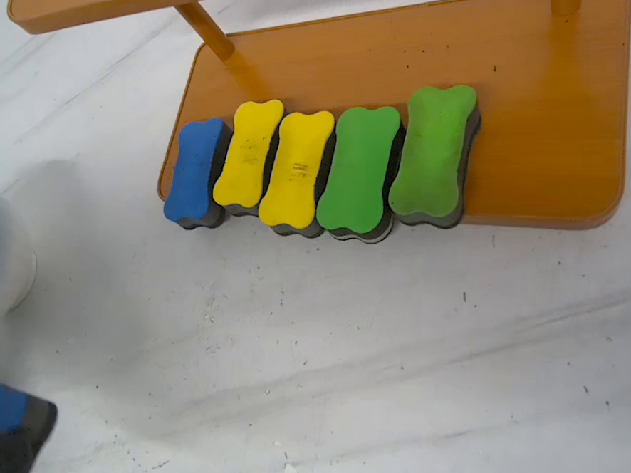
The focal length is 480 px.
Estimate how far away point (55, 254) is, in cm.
40.5
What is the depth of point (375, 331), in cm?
26.6
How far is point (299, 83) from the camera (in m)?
0.339
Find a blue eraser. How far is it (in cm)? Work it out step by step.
Pixel: (194, 169)
Opposite edges: (191, 228), (202, 122)
Span in the image = √((202 - 191)² + (228 - 122)²) = 107 px
Real span ≈ 7.2 cm
Depth = focal length · real span / span in the image = 480 · 7.2 / 107 = 32.3 cm
